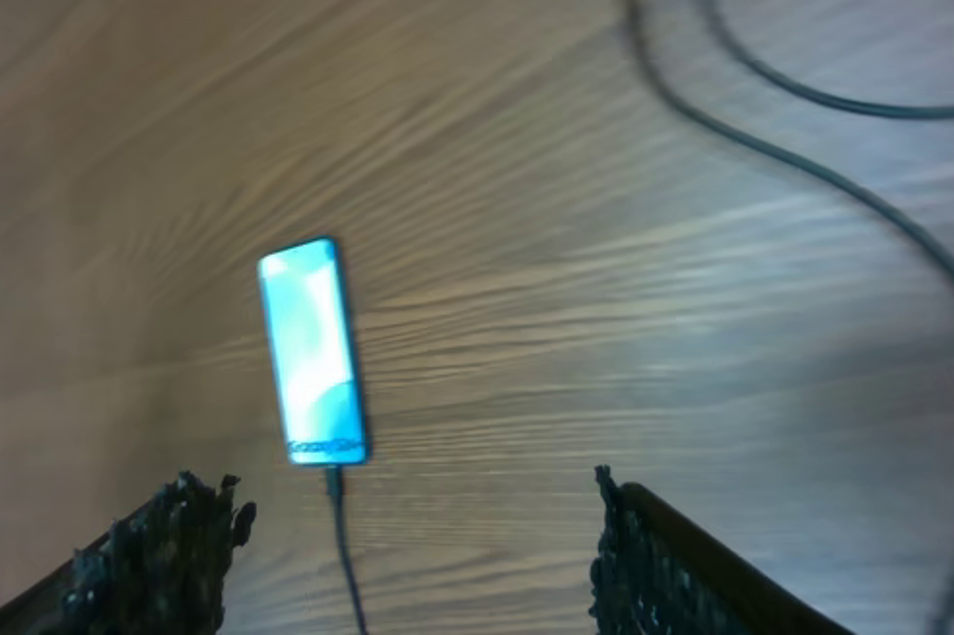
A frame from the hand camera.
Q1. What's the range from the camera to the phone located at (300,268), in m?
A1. Estimated at 0.453 metres.

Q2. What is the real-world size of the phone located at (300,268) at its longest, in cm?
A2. around 15.5 centimetres

